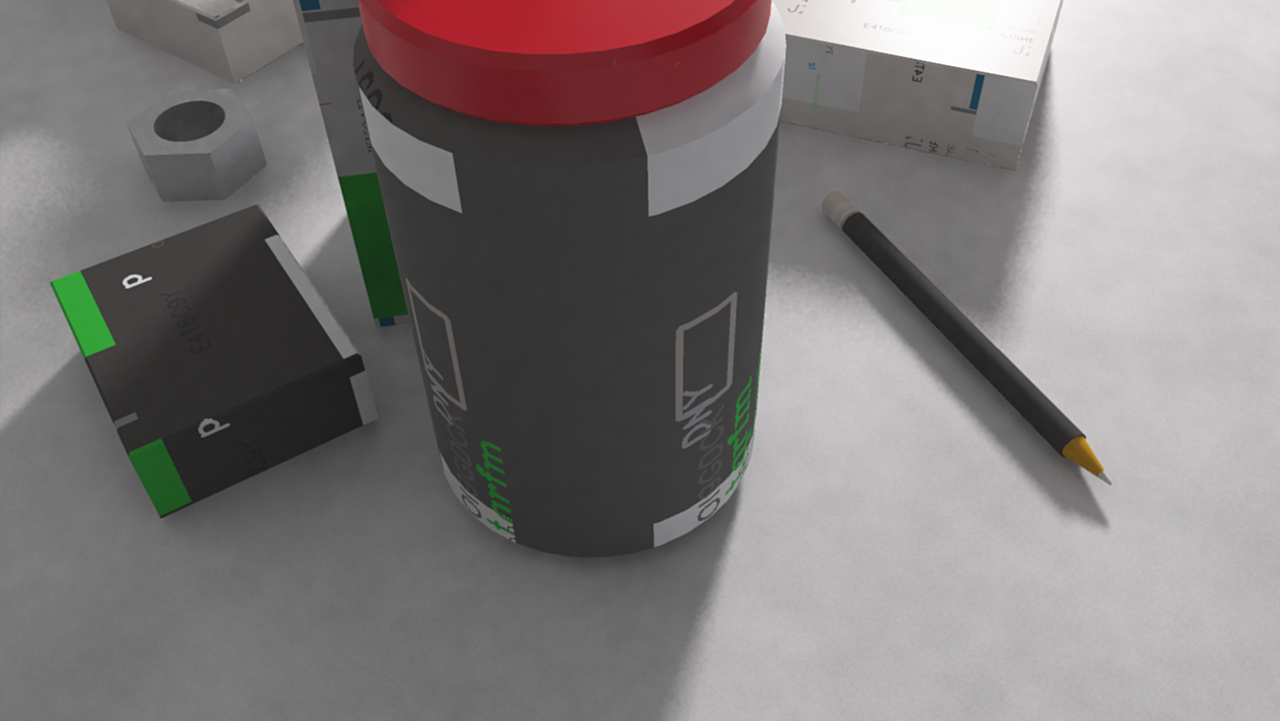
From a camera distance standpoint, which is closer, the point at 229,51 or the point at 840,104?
the point at 840,104

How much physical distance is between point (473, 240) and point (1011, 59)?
0.811 ft

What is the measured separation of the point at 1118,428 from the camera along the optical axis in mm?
341

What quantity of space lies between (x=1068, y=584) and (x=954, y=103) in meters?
0.181

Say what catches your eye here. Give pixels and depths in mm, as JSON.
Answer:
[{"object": "box", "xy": [214, 357], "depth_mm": 328}, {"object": "nut", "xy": [202, 158], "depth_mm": 407}]

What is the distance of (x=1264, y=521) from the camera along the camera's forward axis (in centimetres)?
31.8

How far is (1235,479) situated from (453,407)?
21.4 centimetres

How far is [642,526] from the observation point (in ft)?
0.986

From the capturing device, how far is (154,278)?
0.350 metres

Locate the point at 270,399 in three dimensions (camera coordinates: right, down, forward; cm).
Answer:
(-9.9, 1.0, 32.0)

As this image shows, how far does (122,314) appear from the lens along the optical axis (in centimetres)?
34.0

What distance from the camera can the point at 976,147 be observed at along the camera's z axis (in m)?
0.422

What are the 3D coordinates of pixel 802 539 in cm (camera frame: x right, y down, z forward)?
(4.3, 4.8, 31.7)

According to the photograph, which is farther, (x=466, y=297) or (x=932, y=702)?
(x=932, y=702)

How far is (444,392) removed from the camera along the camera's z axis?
28.3cm

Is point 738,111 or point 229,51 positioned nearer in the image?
point 738,111

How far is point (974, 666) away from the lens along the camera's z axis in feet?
0.952

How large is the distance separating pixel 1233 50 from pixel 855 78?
0.170 m
